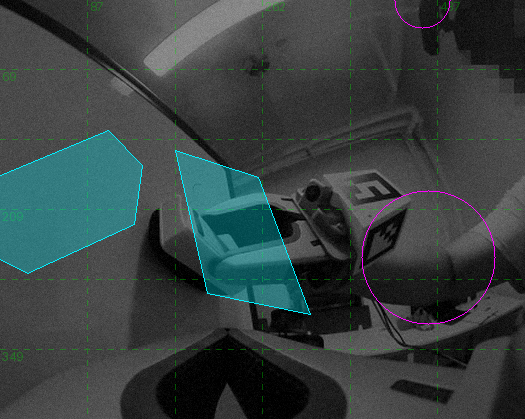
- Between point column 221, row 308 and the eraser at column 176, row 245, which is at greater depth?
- Point column 221, row 308.
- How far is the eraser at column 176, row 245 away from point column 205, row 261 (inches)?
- 1.1in.
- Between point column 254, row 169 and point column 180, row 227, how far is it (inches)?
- 88.6in.
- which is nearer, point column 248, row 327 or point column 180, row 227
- Point column 180, row 227.
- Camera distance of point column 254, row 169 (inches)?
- 90.8in.
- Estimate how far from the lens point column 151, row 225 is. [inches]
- 5.3in.
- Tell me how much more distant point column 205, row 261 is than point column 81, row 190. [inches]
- 1.8in.
